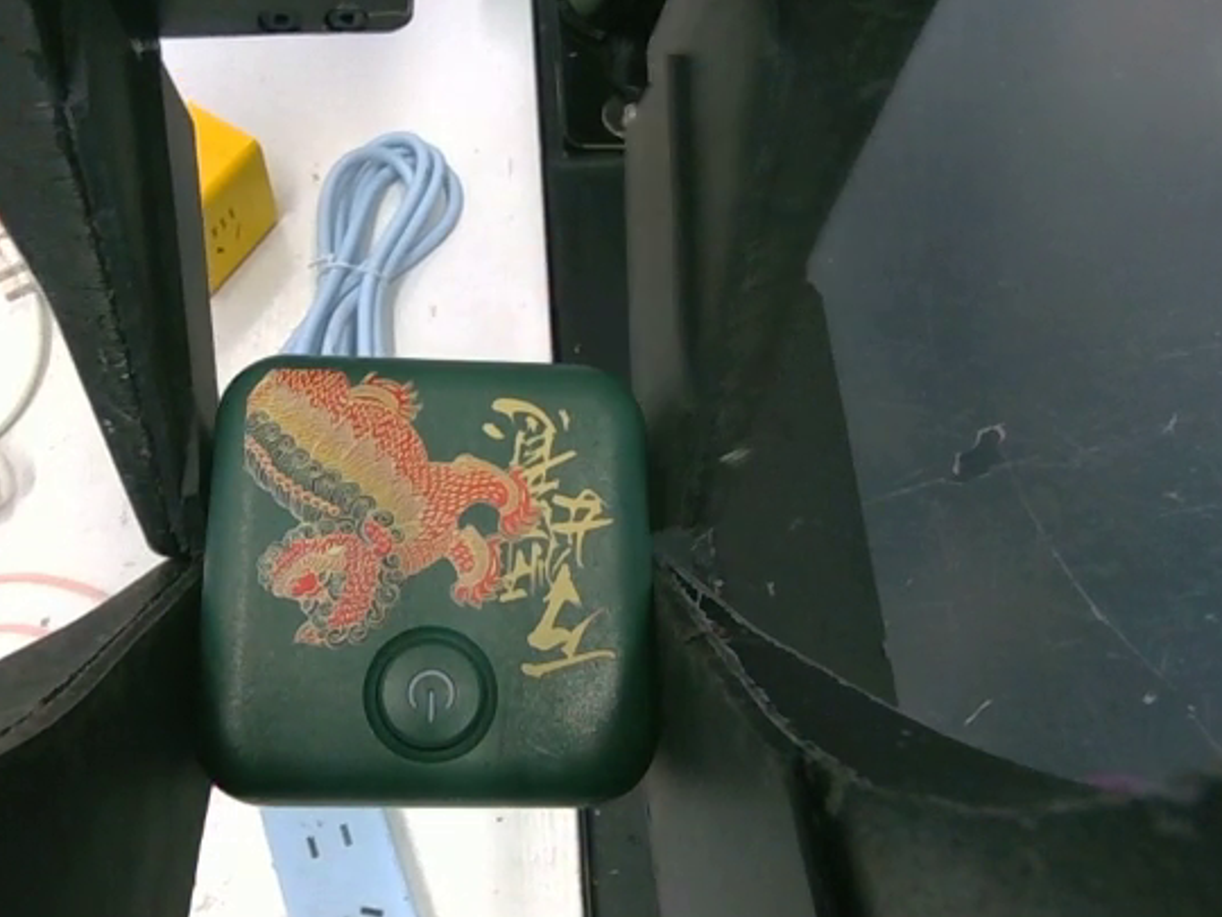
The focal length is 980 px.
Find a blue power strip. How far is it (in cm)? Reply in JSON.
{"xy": [336, 856], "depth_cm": 35.5}
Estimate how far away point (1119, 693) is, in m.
0.409
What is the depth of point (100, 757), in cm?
8.7
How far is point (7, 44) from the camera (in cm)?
8.8
